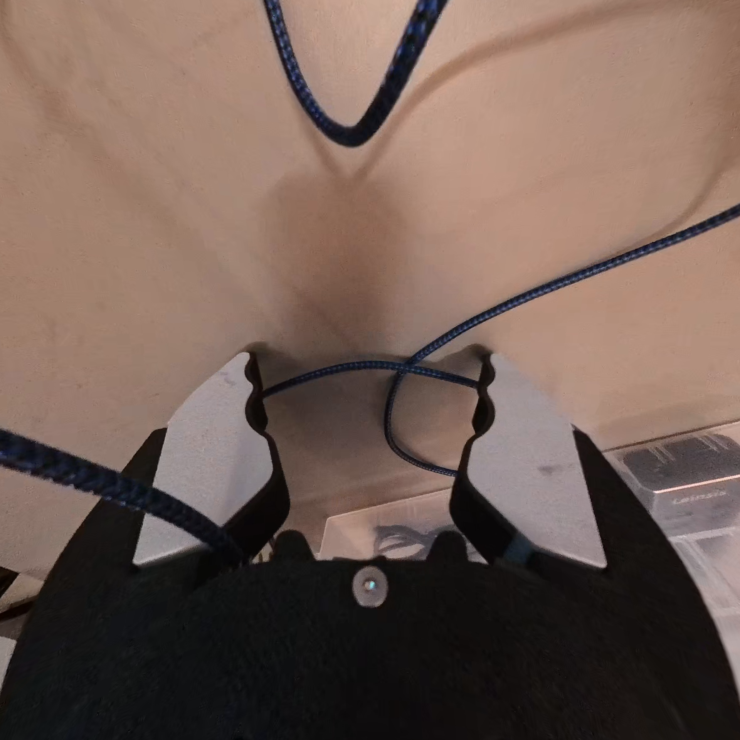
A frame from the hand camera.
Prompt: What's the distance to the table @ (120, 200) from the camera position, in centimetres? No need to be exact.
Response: 11

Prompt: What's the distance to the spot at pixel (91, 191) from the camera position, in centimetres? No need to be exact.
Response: 10

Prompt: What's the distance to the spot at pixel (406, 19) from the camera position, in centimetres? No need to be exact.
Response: 8

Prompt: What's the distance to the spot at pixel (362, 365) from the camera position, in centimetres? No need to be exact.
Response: 14

